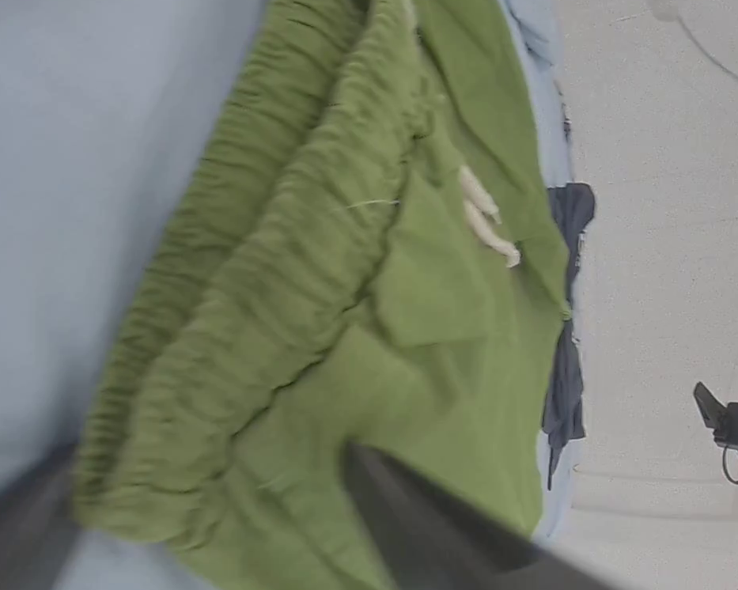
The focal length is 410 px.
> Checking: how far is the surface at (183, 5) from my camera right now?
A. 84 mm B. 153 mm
A. 84 mm
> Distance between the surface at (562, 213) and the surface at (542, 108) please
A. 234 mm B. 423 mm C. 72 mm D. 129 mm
A. 234 mm
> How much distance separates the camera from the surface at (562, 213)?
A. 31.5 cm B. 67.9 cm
B. 67.9 cm
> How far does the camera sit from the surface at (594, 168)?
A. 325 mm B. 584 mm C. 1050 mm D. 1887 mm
C. 1050 mm
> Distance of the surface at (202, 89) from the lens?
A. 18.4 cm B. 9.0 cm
B. 9.0 cm
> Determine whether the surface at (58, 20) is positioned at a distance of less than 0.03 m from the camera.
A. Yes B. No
B. No
